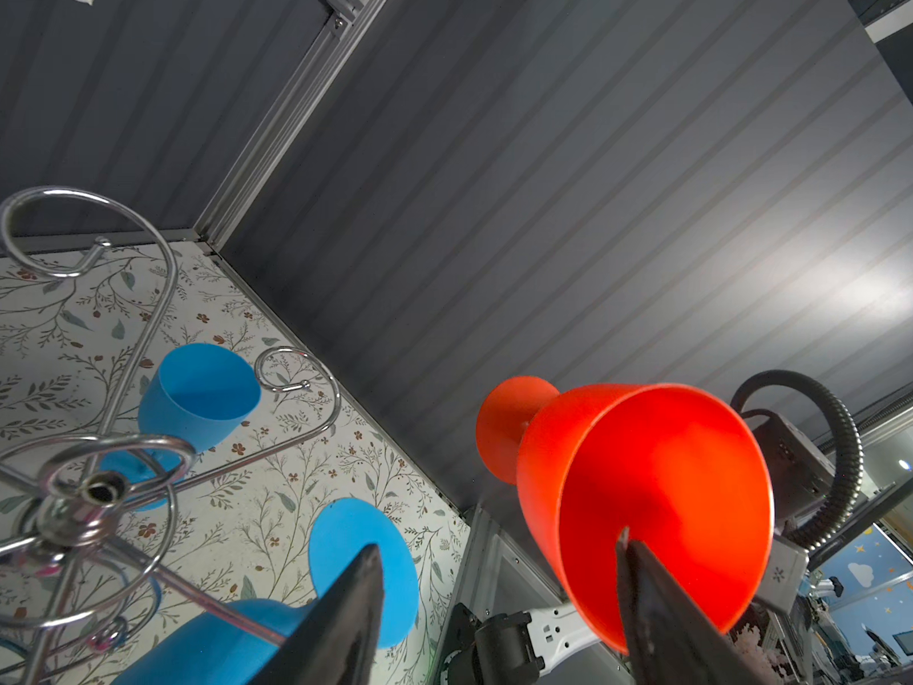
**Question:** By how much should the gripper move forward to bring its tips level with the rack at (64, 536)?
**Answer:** About 19 mm.

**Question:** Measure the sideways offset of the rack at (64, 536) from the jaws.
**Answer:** 131 mm to the left.

